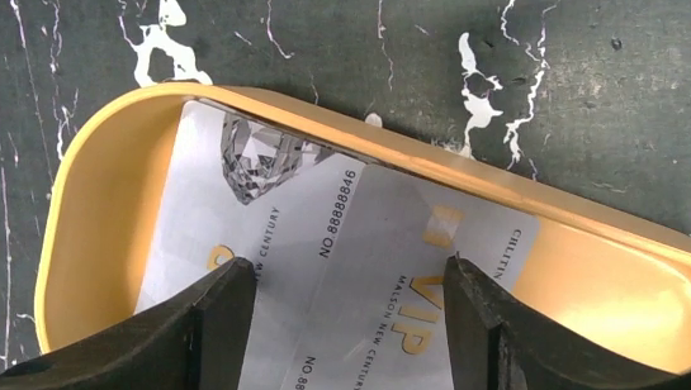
In this picture, how far from the camera is point (50, 141)? In centimeters, please. Format: JSON
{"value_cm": 18.9}
Compute the norm of the vector from the tan oval tray seen at (648, 301) to point (521, 105). In centimeters, please. Format: JSON
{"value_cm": 6.6}
Distance, point (273, 215) to point (208, 138)? In centimeters, please. Format: JSON
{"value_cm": 2.7}
how far point (307, 328) from point (50, 141)
In centimeters, please. Format: JSON
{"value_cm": 10.9}
Checking: how far is the tan oval tray seen at (648, 301) from my camera right now? In centimeters, please. Format: JSON
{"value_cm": 14.9}
how far away is point (301, 208) from the camera in this shot
In centimeters, please. Format: JSON
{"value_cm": 14.8}
